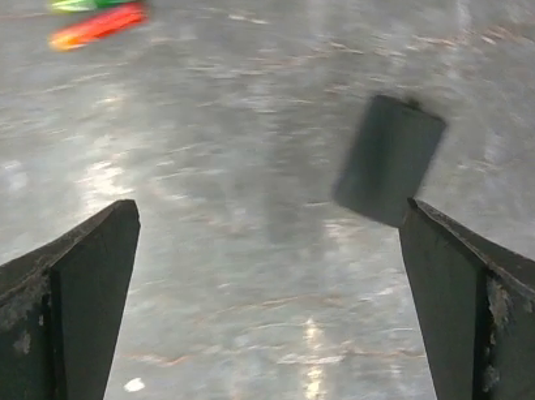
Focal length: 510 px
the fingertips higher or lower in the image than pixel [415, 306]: higher
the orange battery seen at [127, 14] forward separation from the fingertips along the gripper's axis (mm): 116
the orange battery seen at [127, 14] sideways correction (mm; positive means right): -64
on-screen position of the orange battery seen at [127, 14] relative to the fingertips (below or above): above
